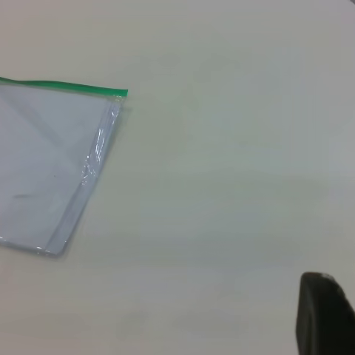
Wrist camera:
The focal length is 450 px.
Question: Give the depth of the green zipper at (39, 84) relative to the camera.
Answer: approx. 24.5 in

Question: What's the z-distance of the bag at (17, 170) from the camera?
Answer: approx. 21.7 in

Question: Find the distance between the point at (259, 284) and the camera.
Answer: approx. 18.7 in

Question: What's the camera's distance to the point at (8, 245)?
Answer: approx. 19.8 in

